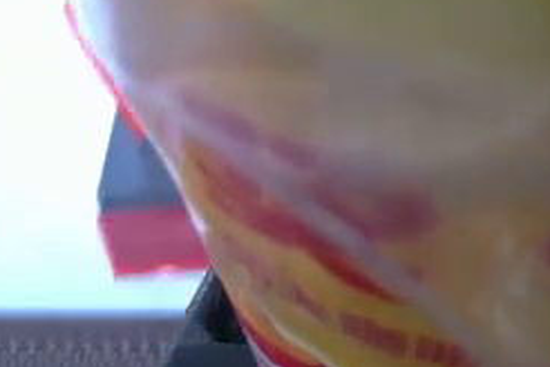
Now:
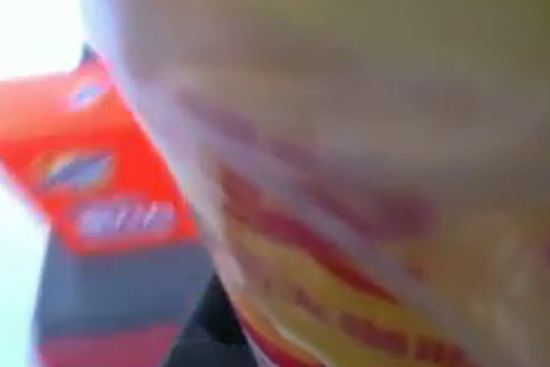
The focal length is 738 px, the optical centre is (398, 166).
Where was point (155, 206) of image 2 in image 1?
hidden
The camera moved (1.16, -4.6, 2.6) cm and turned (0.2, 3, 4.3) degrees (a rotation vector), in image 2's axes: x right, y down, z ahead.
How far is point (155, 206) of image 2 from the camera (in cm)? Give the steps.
Match in image 1: hidden, so can't triangulate
Estimated depth ~ 36.0 cm
